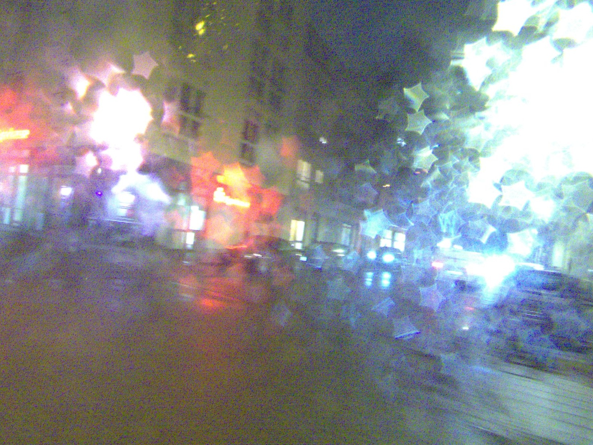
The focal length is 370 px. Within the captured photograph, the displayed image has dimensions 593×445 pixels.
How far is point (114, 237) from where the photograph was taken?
648 inches

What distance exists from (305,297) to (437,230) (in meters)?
52.1

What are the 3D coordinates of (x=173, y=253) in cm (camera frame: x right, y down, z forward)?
(-501, 124, 1468)

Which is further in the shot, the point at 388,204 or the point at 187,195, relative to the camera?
the point at 388,204

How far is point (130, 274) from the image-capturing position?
9.33 m

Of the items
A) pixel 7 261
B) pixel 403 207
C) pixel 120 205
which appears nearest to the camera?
pixel 7 261

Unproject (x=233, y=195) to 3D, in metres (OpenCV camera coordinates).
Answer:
(-3.19, -1.30, 18.40)

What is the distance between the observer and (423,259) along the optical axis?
177ft

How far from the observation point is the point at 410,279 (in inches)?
829

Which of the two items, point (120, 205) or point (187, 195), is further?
point (120, 205)

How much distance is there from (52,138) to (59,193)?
14.4ft

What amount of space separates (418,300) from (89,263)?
996 cm

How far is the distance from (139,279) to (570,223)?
4676cm

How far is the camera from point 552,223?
47.4 m

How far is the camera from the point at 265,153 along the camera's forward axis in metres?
16.6

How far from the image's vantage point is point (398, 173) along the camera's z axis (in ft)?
70.9

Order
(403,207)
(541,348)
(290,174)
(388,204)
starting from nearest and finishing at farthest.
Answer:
(541,348) < (290,174) < (388,204) < (403,207)

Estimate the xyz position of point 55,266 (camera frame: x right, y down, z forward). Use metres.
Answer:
(-5.86, 1.02, 8.64)

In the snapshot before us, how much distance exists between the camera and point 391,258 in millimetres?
27872

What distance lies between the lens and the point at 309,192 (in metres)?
24.6

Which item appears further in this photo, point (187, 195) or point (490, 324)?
point (187, 195)

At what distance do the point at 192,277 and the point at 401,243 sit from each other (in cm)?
3878

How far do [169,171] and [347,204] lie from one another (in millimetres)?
16469
